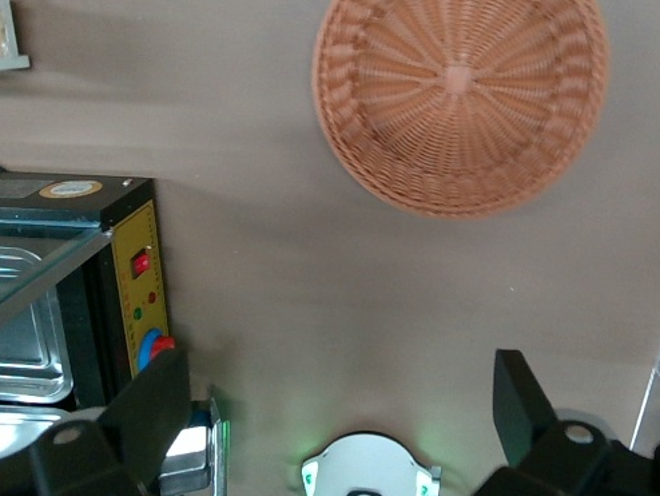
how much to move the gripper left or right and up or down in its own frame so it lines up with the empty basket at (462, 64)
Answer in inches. 3.9 inches right, 4.7 inches up
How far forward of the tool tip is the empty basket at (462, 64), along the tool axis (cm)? 41.6 centimeters
